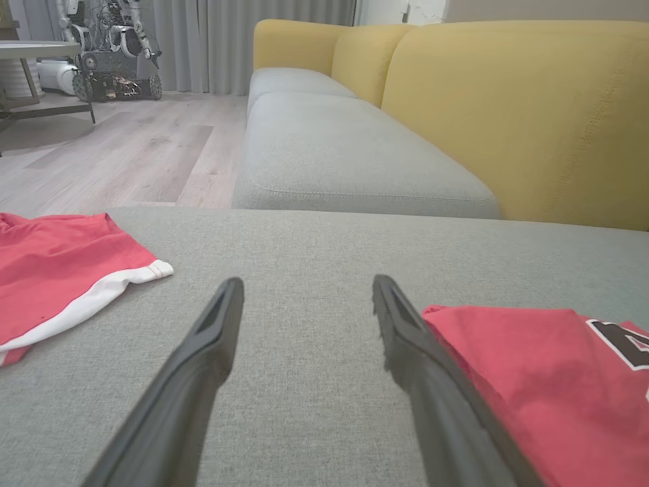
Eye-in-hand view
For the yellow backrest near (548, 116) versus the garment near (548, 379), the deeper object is the yellow backrest.
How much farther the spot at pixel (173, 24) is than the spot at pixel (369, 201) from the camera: 2.449 m.
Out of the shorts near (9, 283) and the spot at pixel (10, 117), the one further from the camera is the spot at pixel (10, 117).
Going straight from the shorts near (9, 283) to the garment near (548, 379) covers 0.417 m.
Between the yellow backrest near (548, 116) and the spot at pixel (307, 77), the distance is 1.767 m.
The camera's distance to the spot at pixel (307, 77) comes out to 2.142 m.
